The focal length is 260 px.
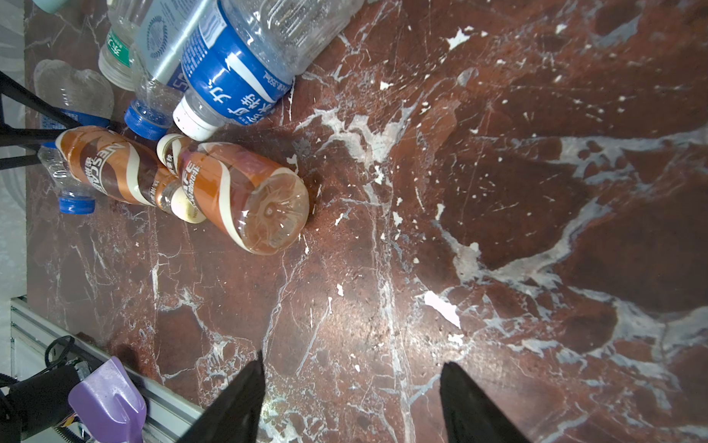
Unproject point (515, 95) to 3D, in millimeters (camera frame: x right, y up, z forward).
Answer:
(92, 67, 151)

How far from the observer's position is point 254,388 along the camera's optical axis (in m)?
0.082

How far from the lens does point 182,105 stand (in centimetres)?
19.6

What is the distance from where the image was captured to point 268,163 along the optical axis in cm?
16.9

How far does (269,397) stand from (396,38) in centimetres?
28.7

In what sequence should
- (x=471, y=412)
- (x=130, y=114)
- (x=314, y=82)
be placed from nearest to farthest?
(x=471, y=412) < (x=314, y=82) < (x=130, y=114)

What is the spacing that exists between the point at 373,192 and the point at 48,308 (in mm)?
596

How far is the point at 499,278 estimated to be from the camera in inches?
6.09

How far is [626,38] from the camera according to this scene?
0.433 feet

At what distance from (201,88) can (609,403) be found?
0.294 m

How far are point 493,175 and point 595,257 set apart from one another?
0.064 meters

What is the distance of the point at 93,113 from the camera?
11.48 inches

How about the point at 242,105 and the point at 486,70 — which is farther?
the point at 242,105

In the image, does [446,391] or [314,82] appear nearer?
[446,391]

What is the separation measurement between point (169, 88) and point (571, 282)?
0.310m

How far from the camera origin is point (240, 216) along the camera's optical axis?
0.151 metres

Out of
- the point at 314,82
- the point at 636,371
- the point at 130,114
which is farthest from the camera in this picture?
the point at 130,114

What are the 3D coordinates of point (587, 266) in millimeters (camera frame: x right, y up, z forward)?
(124, -22, 138)

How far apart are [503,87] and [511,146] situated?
0.033 meters

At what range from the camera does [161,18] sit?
192mm

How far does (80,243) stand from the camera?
1.204 ft

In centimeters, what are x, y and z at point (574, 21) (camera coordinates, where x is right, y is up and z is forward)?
(11.6, 9.9, 14.0)

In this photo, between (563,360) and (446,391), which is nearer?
(446,391)
